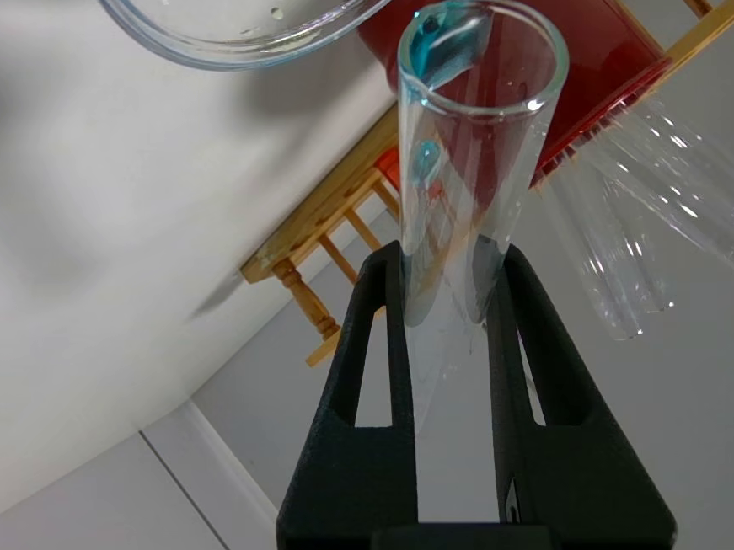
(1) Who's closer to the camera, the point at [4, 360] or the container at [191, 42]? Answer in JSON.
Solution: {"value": "container at [191, 42]"}
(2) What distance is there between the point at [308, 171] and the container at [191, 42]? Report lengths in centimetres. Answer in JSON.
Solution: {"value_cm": 21.4}
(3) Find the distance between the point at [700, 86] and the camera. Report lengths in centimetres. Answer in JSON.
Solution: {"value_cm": 42.8}
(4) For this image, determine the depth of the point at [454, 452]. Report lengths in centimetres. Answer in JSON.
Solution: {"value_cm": 59.6}
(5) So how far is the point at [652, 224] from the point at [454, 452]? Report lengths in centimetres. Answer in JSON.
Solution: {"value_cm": 31.3}
